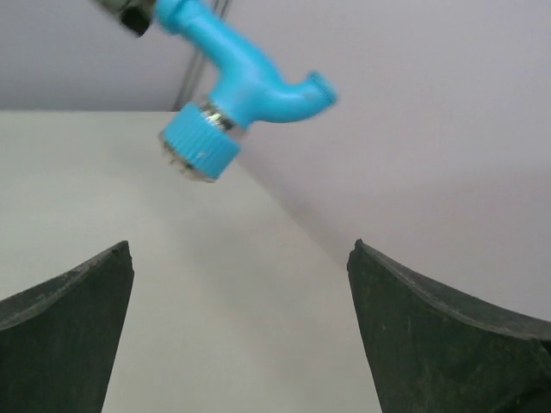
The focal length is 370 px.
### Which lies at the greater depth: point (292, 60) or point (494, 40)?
Point (292, 60).

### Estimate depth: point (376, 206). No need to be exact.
77 centimetres.

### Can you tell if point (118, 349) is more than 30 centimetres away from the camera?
Yes.

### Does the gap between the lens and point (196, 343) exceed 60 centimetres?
No.

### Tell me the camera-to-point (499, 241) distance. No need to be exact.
66 centimetres.

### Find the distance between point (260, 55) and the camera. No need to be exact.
19 centimetres.

